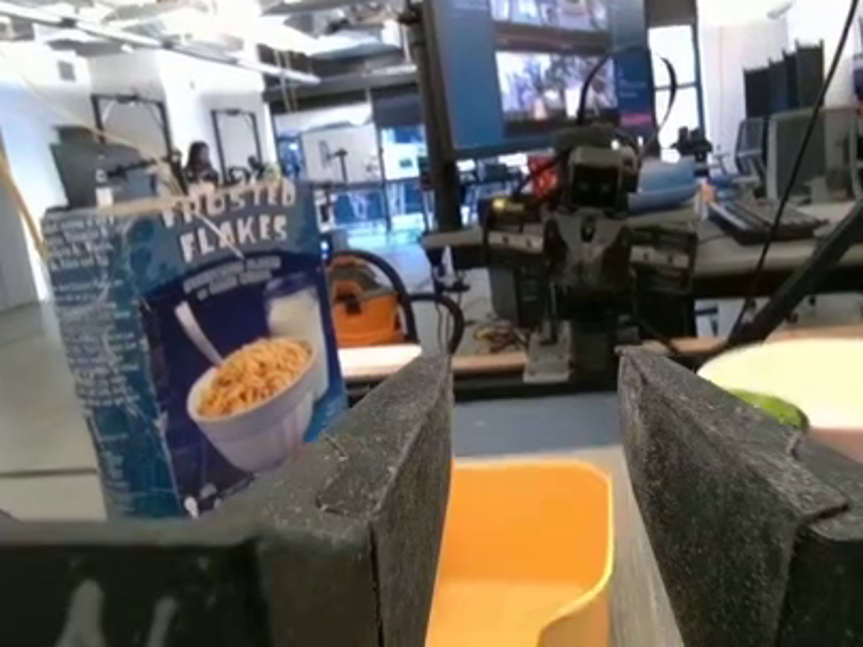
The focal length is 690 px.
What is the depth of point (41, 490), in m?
2.695
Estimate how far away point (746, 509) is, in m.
0.067
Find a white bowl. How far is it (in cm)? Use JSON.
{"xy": [255, 436], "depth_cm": 50.3}
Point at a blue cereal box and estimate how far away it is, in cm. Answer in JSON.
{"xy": [184, 274], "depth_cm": 44.0}
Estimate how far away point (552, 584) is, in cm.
41.5
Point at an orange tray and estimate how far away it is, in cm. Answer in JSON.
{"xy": [526, 558], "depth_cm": 42.2}
